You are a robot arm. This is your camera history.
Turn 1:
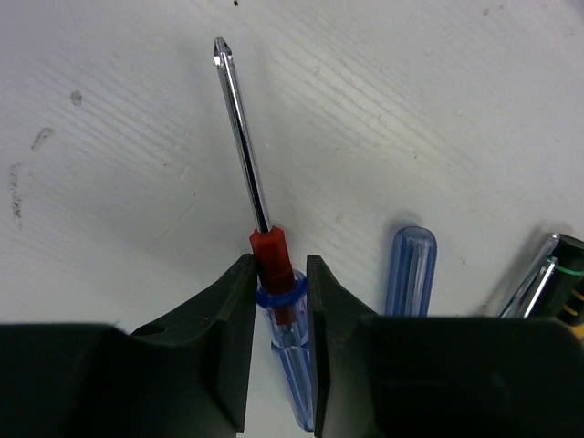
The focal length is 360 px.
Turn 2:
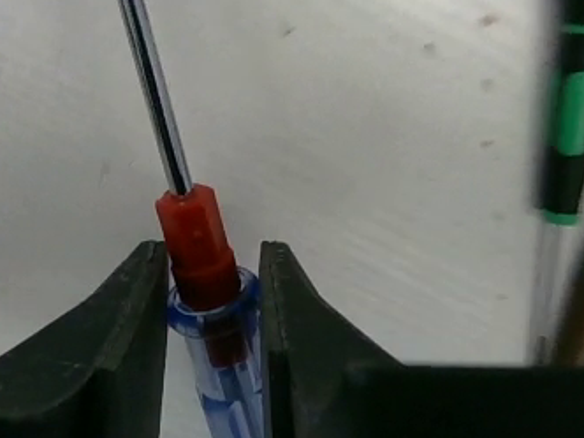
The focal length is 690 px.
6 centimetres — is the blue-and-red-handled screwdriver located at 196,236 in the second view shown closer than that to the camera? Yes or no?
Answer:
no
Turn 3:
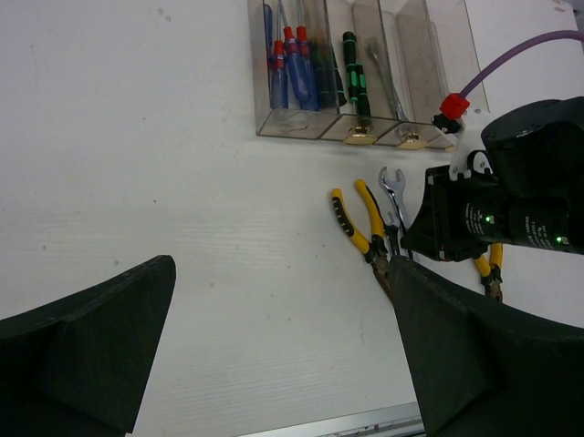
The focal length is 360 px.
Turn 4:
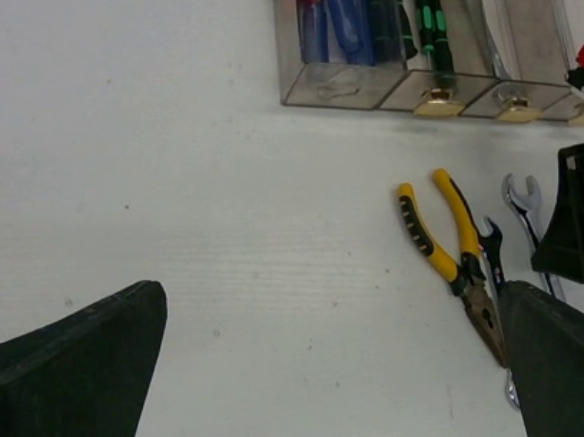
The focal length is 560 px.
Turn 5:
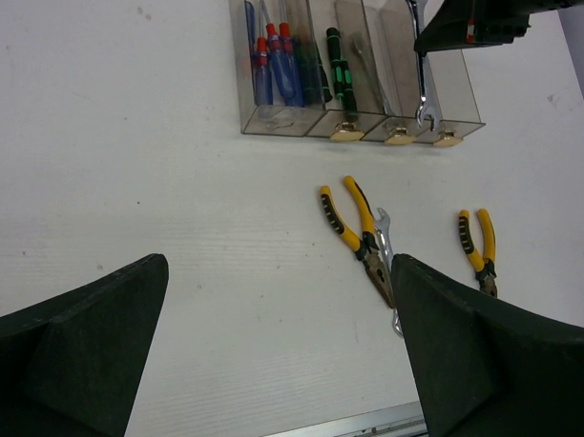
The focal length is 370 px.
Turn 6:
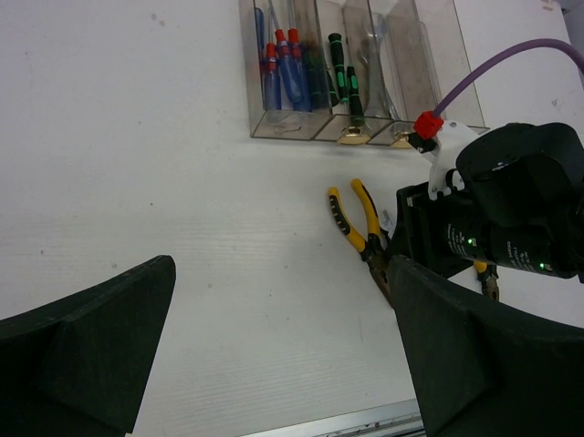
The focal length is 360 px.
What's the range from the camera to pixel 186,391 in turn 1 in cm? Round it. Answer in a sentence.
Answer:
The picture puts pixel 186,391 in turn 1 at a depth of 6 centimetres.
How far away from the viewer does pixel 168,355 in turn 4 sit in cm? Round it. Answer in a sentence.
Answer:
Relative to the camera, pixel 168,355 in turn 4 sits at a depth of 36 centimetres.
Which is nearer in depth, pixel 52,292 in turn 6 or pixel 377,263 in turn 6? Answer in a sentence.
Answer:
Of pixel 52,292 in turn 6 and pixel 377,263 in turn 6, the one in front from the camera's view is pixel 52,292 in turn 6.
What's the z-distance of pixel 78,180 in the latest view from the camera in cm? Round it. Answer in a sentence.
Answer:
Pixel 78,180 in the latest view lies at roughly 34 centimetres from the camera.
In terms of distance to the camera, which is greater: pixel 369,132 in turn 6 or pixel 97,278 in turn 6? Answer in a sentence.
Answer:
For pixel 369,132 in turn 6 versus pixel 97,278 in turn 6, the deeper object is pixel 369,132 in turn 6.
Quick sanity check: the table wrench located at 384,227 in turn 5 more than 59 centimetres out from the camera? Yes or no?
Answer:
no
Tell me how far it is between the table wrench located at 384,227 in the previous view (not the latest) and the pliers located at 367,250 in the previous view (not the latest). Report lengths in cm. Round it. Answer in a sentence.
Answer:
The estimated distance from the pliers located at 367,250 in the previous view (not the latest) to the table wrench located at 384,227 in the previous view (not the latest) is 5 centimetres.
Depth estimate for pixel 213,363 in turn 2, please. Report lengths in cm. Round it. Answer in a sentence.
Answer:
Measured from the camera, pixel 213,363 in turn 2 is 15 centimetres away.
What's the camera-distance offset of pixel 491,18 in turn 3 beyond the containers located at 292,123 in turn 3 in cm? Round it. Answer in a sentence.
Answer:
Along the optical axis, pixel 491,18 in turn 3 is offset behind the containers located at 292,123 in turn 3 by 23 centimetres.
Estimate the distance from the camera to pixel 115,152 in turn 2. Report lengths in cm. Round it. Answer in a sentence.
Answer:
Relative to the camera, pixel 115,152 in turn 2 sits at a depth of 17 centimetres.
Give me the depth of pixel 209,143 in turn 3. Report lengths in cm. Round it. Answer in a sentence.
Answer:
Measured from the camera, pixel 209,143 in turn 3 is 39 centimetres away.
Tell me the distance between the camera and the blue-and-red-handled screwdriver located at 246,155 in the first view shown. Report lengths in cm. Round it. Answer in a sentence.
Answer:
The distance from the camera to the blue-and-red-handled screwdriver located at 246,155 in the first view shown is 14 centimetres.
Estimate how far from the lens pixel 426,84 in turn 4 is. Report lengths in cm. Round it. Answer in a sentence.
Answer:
The scene depth at pixel 426,84 in turn 4 is 41 centimetres.
